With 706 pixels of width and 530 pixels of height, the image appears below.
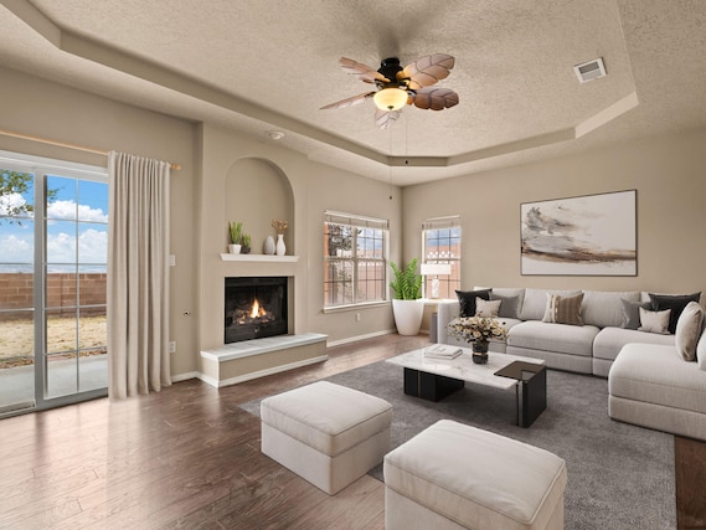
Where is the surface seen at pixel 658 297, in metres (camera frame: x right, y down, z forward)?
(3.56, 0.38, 4.34)

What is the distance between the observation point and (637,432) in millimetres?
2877

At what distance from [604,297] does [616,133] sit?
6.79 feet

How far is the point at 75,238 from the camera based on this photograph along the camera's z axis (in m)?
3.57

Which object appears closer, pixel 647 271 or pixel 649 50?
pixel 649 50

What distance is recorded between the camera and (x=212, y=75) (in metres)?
3.43

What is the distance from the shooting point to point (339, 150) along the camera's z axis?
17.2 ft

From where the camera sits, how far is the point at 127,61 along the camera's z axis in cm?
313

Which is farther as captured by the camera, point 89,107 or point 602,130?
point 602,130

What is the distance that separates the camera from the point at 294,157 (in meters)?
5.22

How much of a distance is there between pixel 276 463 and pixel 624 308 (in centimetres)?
448

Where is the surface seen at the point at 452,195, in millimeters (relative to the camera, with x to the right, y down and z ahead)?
(1811, -1270, 6754)

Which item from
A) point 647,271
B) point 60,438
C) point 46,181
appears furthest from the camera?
point 647,271

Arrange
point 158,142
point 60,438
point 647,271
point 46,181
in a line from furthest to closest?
point 647,271
point 158,142
point 46,181
point 60,438

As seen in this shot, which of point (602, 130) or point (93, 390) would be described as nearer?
point (93, 390)

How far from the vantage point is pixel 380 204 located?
23.0ft

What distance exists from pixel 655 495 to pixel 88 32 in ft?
16.0

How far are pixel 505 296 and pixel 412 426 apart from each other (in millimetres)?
3365

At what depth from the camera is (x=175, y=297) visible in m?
4.14

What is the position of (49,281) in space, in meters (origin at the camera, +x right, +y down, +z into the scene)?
(-2.84, 0.15, 3.38)

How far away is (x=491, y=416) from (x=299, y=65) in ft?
11.5

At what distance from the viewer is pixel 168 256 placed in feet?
13.0

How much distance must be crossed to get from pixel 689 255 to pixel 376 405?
4.61 m
